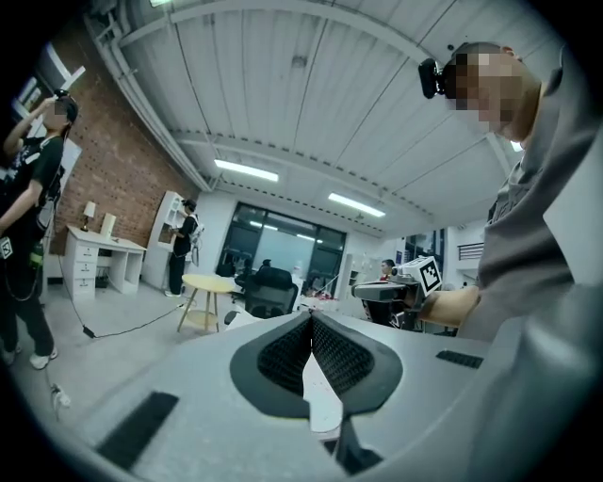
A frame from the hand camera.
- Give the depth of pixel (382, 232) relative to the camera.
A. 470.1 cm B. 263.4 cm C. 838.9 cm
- A.
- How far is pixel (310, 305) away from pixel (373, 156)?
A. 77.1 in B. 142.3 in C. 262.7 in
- B.
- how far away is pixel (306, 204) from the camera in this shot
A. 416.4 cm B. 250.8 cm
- A.
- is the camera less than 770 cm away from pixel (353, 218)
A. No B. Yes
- B.
